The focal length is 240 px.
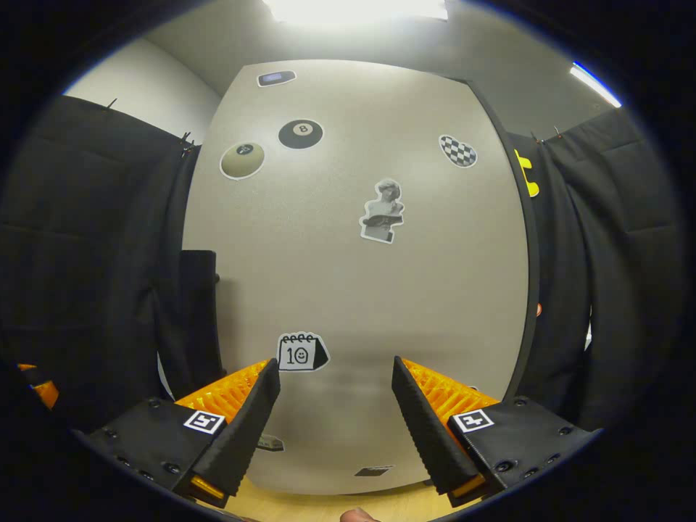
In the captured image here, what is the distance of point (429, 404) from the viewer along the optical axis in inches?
3.27

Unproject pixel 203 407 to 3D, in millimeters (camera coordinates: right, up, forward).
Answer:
(-66, -77, 71)

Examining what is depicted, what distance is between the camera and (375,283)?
19.6 cm

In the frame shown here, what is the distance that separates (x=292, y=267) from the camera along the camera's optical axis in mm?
195

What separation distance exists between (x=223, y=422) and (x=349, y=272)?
15.8cm

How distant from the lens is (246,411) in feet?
0.24

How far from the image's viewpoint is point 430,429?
2.64 inches

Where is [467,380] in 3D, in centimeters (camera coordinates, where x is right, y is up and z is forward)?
(12.4, -13.5, 18.2)

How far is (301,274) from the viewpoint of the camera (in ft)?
0.64

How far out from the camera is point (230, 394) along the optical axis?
88mm

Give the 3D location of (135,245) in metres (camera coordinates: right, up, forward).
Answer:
(-0.288, 0.027, 0.216)

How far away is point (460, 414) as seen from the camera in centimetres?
6.6

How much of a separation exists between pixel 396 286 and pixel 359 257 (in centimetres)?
4.3

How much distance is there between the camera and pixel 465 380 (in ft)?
0.60

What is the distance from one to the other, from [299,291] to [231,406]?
12.5 cm

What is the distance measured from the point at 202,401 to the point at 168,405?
0.02 metres

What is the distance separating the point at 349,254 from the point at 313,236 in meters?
0.04
